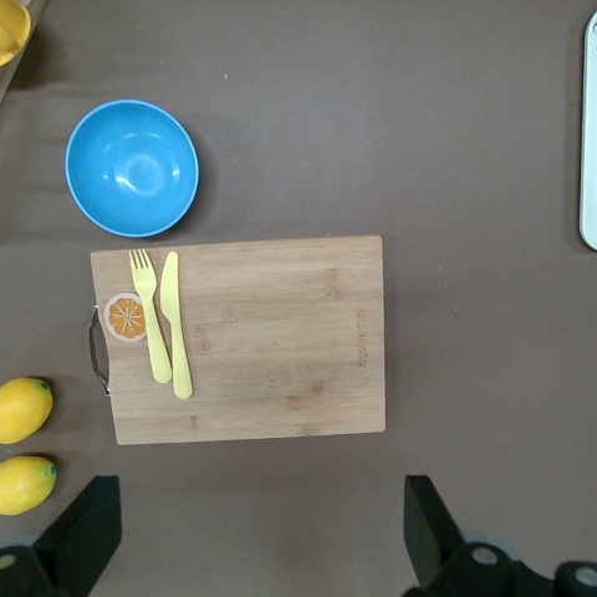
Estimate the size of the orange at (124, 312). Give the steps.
Real size ≈ 5.5 cm
Edge pixels: (124, 292), (124, 340)
Size in the image = 340 − 292 = 48 px
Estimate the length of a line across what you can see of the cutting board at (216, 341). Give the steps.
Real size ≈ 32.2 cm
Edge pixels: (107, 346), (384, 334)
Size in the image = √((384 − 107)² + (346 − 334)²) = 277 px
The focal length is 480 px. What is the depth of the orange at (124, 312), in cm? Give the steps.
Depth = focal length × real size ÷ size in the image = 480 × 5.5 ÷ 48 = 55.0 cm
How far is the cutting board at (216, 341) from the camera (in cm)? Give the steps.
Depth = focal length × real size ÷ size in the image = 480 × 32.2 ÷ 277 = 55.8 cm
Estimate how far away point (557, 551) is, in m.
0.630
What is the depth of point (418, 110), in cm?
52.3
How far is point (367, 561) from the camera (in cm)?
63.1
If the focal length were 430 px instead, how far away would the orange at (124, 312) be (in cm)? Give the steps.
Depth = focal length × real size ÷ size in the image = 430 × 5.5 ÷ 48 = 49.3 cm
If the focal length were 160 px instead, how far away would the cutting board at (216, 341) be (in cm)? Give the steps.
Depth = focal length × real size ÷ size in the image = 160 × 32.2 ÷ 277 = 18.6 cm
